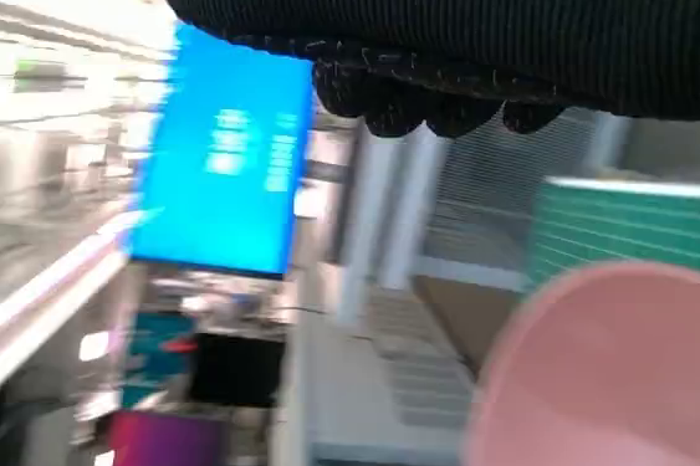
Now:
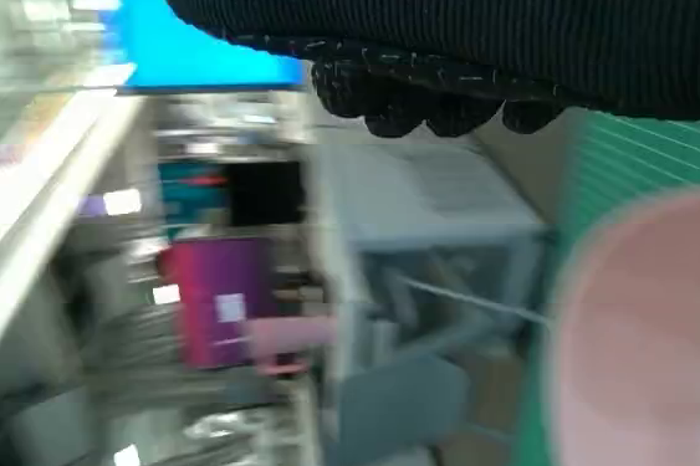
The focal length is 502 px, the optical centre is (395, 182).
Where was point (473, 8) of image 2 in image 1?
on the gripper
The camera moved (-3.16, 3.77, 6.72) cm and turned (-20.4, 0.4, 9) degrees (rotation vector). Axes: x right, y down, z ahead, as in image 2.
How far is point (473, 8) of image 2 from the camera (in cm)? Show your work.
Match in image 1: it moves with the camera, so can't triangulate
Depth ≈ 5.8 cm
